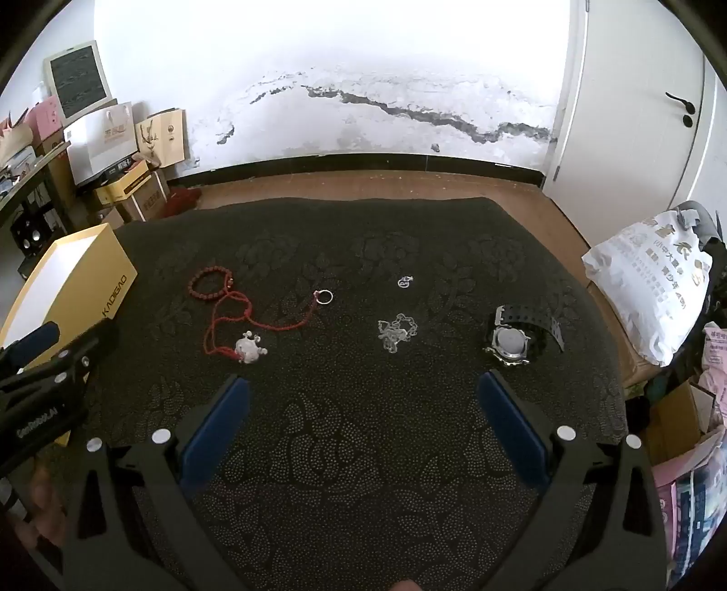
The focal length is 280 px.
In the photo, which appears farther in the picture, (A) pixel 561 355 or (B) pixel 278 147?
(B) pixel 278 147

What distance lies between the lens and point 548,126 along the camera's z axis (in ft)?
3.878

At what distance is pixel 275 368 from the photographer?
0.836 ft

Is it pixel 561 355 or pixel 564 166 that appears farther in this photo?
pixel 564 166

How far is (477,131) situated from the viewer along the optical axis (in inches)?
50.83

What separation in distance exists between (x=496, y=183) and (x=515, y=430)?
5.729 ft

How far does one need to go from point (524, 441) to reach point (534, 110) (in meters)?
1.823

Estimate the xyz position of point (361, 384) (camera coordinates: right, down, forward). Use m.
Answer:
(-0.004, 0.078, 0.245)

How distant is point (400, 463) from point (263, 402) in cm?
13.3

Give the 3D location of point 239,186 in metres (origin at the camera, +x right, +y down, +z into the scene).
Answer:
(-0.747, -0.666, 1.448)

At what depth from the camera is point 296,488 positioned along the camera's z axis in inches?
7.17

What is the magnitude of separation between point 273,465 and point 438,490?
13.7 centimetres

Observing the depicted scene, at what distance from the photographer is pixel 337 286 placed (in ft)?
1.055

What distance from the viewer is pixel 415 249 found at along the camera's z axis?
366mm

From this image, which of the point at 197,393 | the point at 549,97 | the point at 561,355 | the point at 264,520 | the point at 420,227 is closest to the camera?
the point at 264,520

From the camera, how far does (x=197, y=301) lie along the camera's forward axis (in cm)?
30.9

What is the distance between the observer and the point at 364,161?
4.776 feet

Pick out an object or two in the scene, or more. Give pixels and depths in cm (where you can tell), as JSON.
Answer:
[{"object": "white printed bag", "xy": [645, 282]}, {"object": "white door", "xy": [636, 113]}, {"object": "shelf", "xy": [44, 164]}, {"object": "silver chain", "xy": [396, 334]}, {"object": "black-strap watch", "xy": [518, 334]}, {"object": "white pendant", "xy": [249, 349], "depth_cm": 25.8}]
